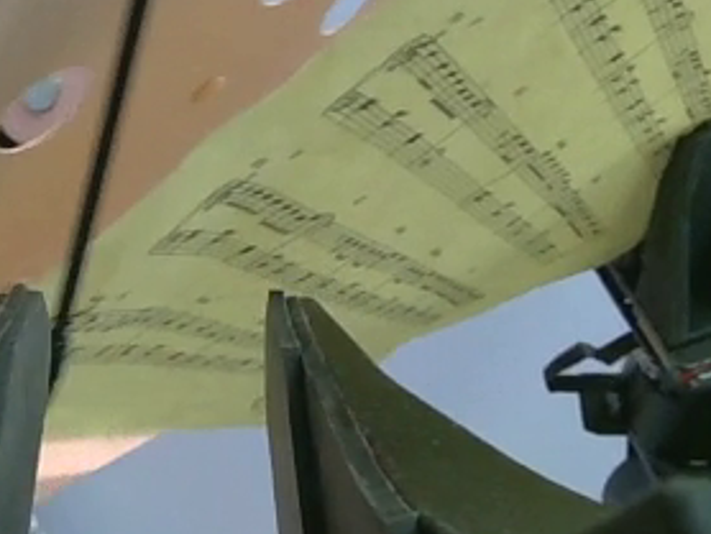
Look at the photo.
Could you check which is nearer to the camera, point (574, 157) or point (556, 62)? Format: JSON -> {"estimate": "point (556, 62)"}
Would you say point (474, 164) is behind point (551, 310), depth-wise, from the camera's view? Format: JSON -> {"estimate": false}
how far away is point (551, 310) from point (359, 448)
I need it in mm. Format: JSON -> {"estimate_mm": 815}
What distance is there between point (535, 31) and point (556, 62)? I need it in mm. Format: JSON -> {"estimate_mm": 15}
